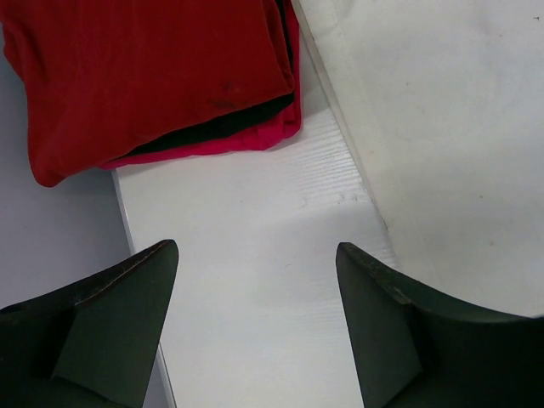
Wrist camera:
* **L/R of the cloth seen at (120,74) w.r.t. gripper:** Left.
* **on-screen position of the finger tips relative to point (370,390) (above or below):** Above.
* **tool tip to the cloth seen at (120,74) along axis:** 0.13 m.
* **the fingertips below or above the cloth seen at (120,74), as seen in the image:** Below.
